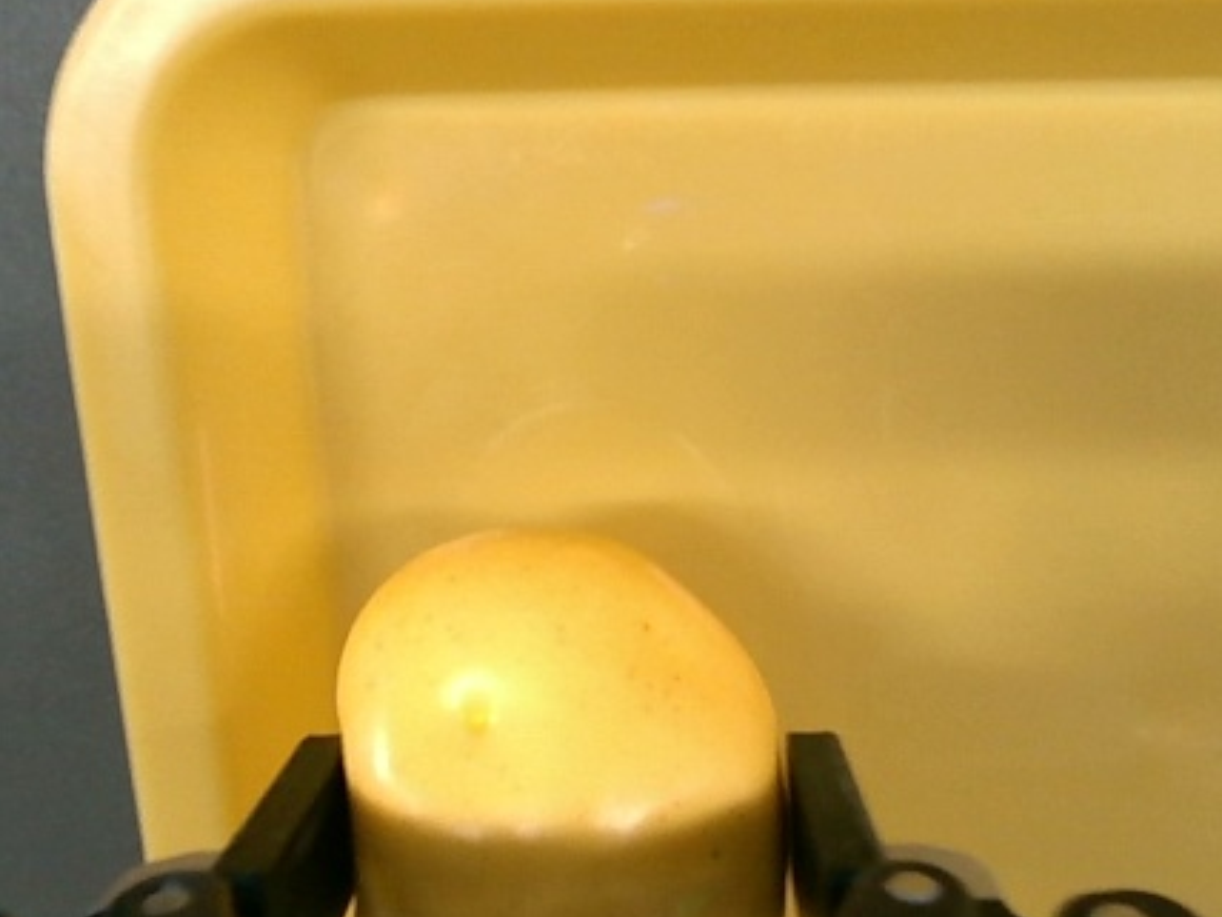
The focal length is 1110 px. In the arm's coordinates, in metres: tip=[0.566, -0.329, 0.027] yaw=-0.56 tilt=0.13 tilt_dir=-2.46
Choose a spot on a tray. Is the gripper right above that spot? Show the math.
Tray: pixel (1017, 272)
Spot straight below the gripper: (573, 833)
Gap right in the image ≈ 0.068 m
Gap up in the image ≈ 0.080 m
Image right, in the arm's axes = (cos(yaw), sin(yaw)) = (cos(-0.56), sin(-0.56)) = (0.847, -0.531)
Image up, in the arm's axes = (-sin(yaw), cos(yaw)) = (0.531, 0.847)
Move = gap right × image right + gap up × image up = 0.068 × (0.847, -0.531) + 0.080 × (0.531, 0.847) = (0.100, 0.032) m
Target = tip + move = (0.566, -0.329) + (0.100, 0.032) = (0.666, -0.297) m
Distance to move = √(0.100² + 0.032²) = 0.105 m
Lined up (within 0.02 m)? 0.105 ≥ 0.02, so no
